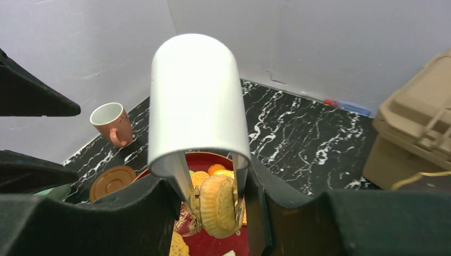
**To push the pinkish cup out of the shot without it ever being centred, should the camera turn right or left?**
right

**Which image half, right or left, should the arm drop a lid in so it is on the other side from the pinkish cup?**
right

